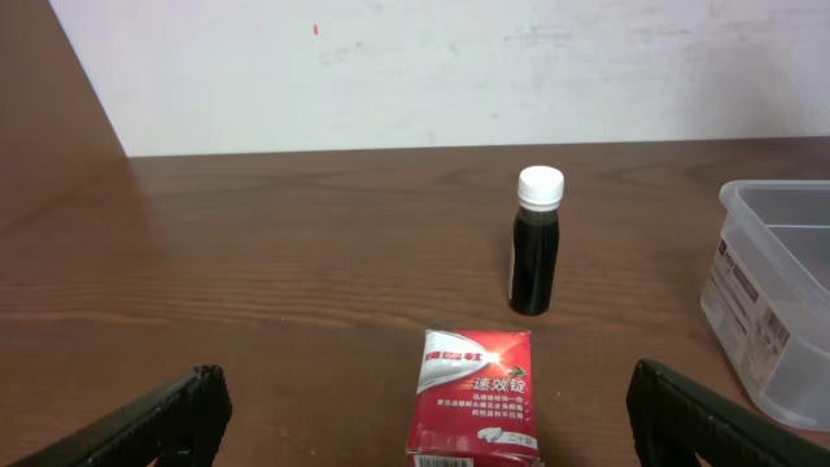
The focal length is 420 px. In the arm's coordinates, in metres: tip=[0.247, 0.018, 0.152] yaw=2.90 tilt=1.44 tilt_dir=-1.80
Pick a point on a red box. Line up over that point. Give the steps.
Red box: pixel (474, 422)
Going straight down, the gripper lands: below the picture
Error right in the picture ≈ 0.022 m
Error up in the picture ≈ 0.055 m
Picture right, in the arm's axes = (cos(yaw), sin(yaw)) = (cos(2.90), sin(2.90)) = (-0.971, 0.239)
Picture up, in the arm's axes = (-sin(yaw), cos(yaw)) = (-0.239, -0.971)
Move = error right × picture right + error up × picture up = 0.022 × (-0.971, 0.239) + 0.055 × (-0.239, -0.971) = (-0.035, -0.048) m
Target = tip + move = (0.247, 0.018) + (-0.035, -0.048) = (0.212, -0.030) m
Length of the move = √((-0.035)² + (-0.048)²) = 0.059 m
Already lined up (within 0.02 m)? 0.059 ≥ 0.02, so no
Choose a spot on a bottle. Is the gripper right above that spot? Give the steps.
Bottle: pixel (534, 226)
Going straight down, the gripper lands: below the picture
Error right in the picture ≈ 0.076 m
Error up in the picture ≈ 0.184 m
Picture right, in the arm's axes = (cos(yaw), sin(yaw)) = (cos(2.90), sin(2.90)) = (-0.971, 0.239)
Picture up, in the arm's axes = (-sin(yaw), cos(yaw)) = (-0.239, -0.971)
Move = error right × picture right + error up × picture up = 0.076 × (-0.971, 0.239) + 0.184 × (-0.239, -0.971) = (-0.118, -0.160) m
Target = tip + move = (0.247, 0.018) + (-0.118, -0.160) = (0.129, -0.142) m
Length of the move = √((-0.118)² + (-0.160)²) = 0.199 m
Lined up (within 0.02 m)? 0.199 ≥ 0.02, so no
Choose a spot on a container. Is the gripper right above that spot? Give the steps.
Container: pixel (765, 300)
Going straight down, the gripper lands: below the picture
Error right in the picture ≈ 0.187 m
Error up in the picture ≈ 0.111 m
Picture right, in the arm's axes = (cos(yaw), sin(yaw)) = (cos(2.90), sin(2.90)) = (-0.971, 0.239)
Picture up, in the arm's axes = (-sin(yaw), cos(yaw)) = (-0.239, -0.971)
Move = error right × picture right + error up × picture up = 0.187 × (-0.971, 0.239) + 0.111 × (-0.239, -0.971) = (-0.208, -0.063) m
Target = tip + move = (0.247, 0.018) + (-0.208, -0.063) = (0.039, -0.045) m
Length of the move = √((-0.208)² + (-0.063)²) = 0.217 m
Lined up (within 0.02 m)? 0.217 ≥ 0.02, so no
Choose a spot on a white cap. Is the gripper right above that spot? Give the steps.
White cap: pixel (540, 179)
Going straight down, the gripper lands: below the picture
Error right in the picture ≈ 0.077 m
Error up in the picture ≈ 0.188 m
Picture right, in the arm's axes = (cos(yaw), sin(yaw)) = (cos(2.90), sin(2.90)) = (-0.971, 0.239)
Picture up, in the arm's axes = (-sin(yaw), cos(yaw)) = (-0.239, -0.971)
Move = error right × picture right + error up × picture up = 0.077 × (-0.971, 0.239) + 0.188 × (-0.239, -0.971) = (-0.120, -0.164) m
Target = tip + move = (0.247, 0.018) + (-0.120, -0.164) = (0.127, -0.146) m
Length of the move = √((-0.120)² + (-0.164)²) = 0.203 m
Lined up (within 0.02 m)? 0.203 ≥ 0.02, so no
